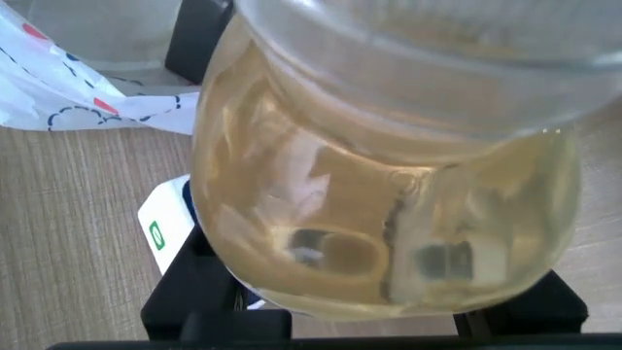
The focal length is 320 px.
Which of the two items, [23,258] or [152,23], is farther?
[152,23]

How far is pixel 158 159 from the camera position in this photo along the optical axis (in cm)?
23.8

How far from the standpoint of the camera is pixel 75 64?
16.0 centimetres

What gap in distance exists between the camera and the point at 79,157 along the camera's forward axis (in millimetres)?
208

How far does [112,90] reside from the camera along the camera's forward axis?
0.551ft

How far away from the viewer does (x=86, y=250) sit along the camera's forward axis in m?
0.188

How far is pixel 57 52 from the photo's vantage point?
0.155 metres

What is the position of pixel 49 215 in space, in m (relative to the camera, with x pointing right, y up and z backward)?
(-0.154, -0.025, -0.186)

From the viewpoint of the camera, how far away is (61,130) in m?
0.208

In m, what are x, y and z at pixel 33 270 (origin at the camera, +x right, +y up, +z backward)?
(-0.150, -0.053, -0.171)

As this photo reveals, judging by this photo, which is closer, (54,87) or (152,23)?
(54,87)

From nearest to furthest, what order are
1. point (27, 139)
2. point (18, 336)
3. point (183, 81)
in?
point (18, 336), point (27, 139), point (183, 81)

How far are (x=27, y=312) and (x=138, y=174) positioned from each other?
9.7cm

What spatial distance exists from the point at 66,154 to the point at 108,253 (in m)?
0.072

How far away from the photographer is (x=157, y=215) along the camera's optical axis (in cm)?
18.6

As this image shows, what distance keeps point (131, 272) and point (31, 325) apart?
5.0 cm

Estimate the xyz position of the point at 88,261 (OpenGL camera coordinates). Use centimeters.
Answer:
(-13.1, -5.2, -18.7)

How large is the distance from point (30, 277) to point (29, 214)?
36mm

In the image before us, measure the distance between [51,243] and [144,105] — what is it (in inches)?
3.77

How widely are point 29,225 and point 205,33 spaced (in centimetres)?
17.0

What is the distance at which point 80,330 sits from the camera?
17.1 cm

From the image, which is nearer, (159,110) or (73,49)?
(159,110)

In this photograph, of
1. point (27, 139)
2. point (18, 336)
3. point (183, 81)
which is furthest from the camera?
point (183, 81)
